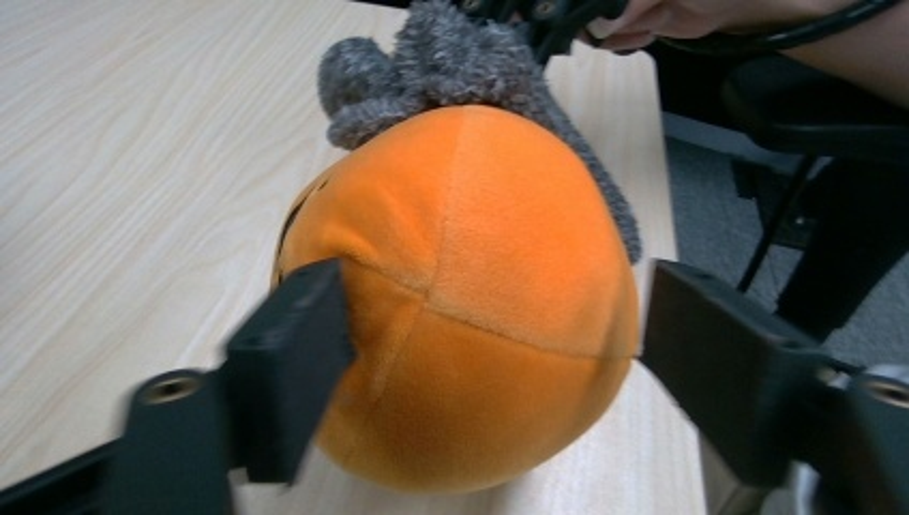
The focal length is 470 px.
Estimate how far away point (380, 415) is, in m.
0.089
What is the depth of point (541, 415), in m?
0.111
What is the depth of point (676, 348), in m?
0.093
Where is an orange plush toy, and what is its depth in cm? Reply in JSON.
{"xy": [459, 213], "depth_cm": 8.5}
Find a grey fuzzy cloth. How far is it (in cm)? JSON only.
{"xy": [459, 63], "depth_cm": 15.0}
